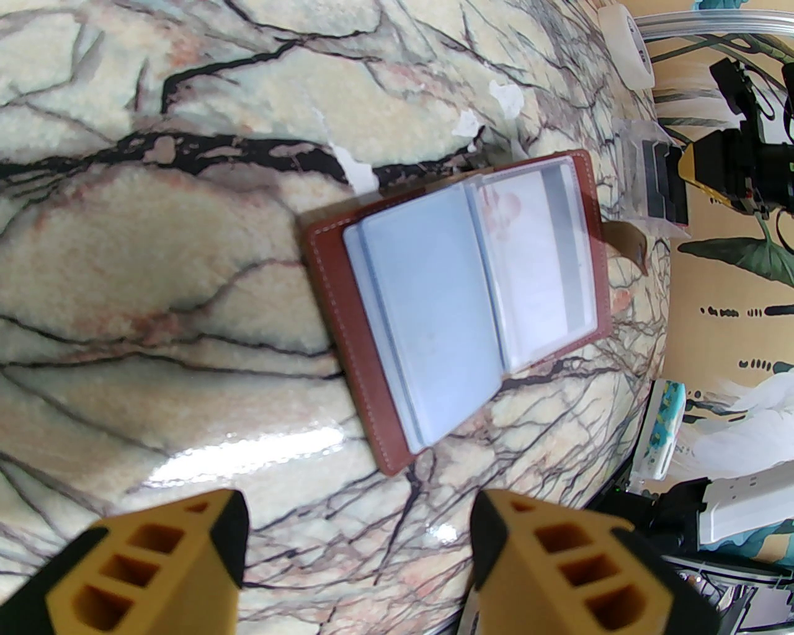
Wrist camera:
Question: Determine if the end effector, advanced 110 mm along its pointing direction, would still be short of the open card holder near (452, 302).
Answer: No

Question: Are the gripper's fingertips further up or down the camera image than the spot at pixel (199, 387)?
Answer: Down

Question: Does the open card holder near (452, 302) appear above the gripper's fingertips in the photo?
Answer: Yes

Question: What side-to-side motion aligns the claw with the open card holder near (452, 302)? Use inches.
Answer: Right: 1.8 in

